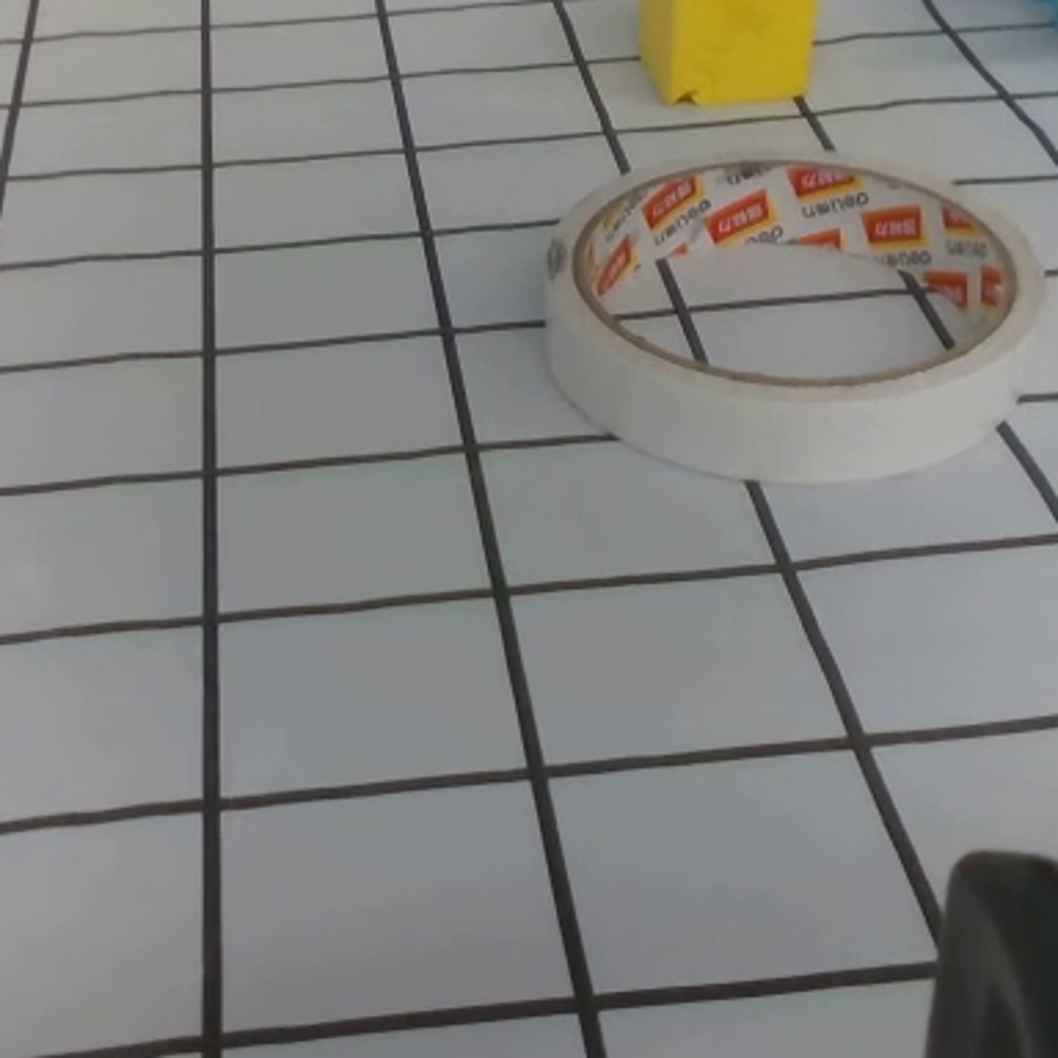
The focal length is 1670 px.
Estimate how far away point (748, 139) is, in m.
0.422
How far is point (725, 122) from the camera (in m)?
0.429
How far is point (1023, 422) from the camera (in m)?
0.324
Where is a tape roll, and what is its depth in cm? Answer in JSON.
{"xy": [703, 417], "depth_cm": 30.9}
